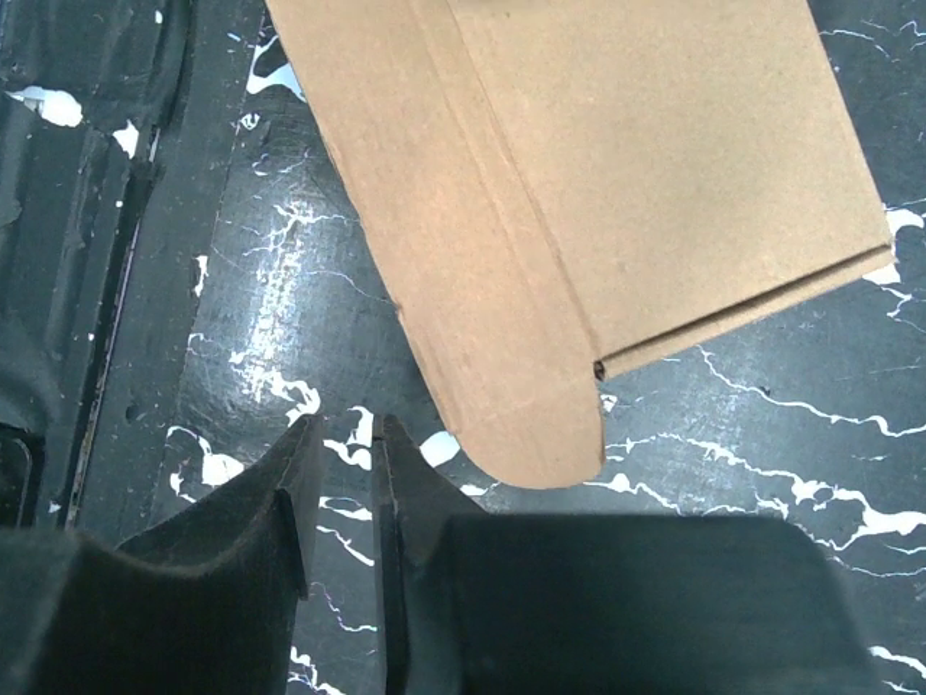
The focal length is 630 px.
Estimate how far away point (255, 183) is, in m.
0.24
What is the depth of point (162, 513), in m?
0.25
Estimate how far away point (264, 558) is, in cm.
8.6
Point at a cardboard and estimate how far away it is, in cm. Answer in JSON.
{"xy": [593, 151], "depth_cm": 18.1}
